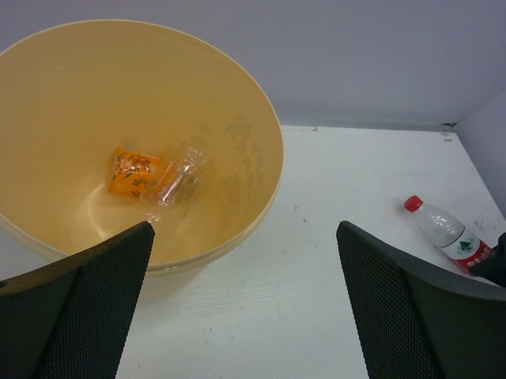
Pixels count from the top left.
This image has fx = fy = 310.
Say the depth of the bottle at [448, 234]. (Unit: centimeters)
Roughly 60.0 centimeters

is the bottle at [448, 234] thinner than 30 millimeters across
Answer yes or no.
No

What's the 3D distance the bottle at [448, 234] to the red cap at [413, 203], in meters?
Roughly 0.090 meters

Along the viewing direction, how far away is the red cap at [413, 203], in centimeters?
Roughly 60.9 centimeters

